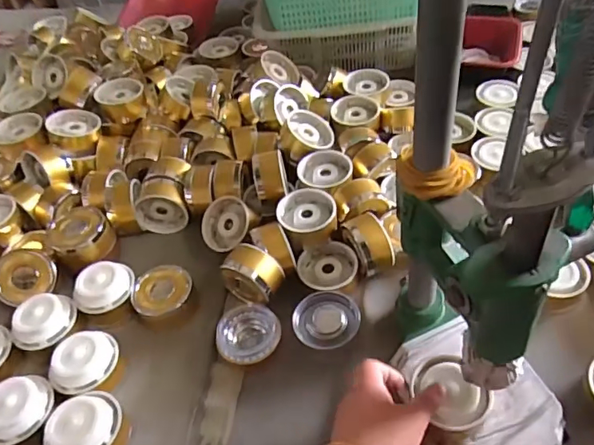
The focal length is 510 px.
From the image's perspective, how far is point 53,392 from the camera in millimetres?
512

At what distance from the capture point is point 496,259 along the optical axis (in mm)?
313

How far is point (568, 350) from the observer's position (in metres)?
0.496

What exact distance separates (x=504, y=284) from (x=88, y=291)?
452 mm

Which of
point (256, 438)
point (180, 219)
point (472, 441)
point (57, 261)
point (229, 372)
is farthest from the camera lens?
point (180, 219)

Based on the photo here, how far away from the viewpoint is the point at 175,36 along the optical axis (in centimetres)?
102.1

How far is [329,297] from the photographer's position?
545mm

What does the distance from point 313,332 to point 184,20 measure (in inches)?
31.89

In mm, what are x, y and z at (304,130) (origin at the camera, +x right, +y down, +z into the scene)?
(11, -125, 687)

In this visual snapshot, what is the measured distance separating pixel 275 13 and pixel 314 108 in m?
0.206

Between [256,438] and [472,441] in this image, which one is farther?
[256,438]

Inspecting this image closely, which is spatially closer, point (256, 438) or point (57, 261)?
point (256, 438)

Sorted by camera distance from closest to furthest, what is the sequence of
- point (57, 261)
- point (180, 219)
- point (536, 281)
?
point (536, 281)
point (57, 261)
point (180, 219)

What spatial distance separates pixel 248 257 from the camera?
1.868 ft

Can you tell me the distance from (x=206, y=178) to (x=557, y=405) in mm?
469

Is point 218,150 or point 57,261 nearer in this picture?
point 57,261

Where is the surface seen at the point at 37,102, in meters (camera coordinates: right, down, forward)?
(-0.411, -0.191, 0.827)

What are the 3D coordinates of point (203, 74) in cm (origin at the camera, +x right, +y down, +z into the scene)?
(-15.6, -24.8, 85.7)

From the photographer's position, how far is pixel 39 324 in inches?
22.13

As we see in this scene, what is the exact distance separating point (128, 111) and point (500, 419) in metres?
0.653

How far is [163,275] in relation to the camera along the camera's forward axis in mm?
593

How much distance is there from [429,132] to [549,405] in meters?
0.273

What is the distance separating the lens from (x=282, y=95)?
733 millimetres
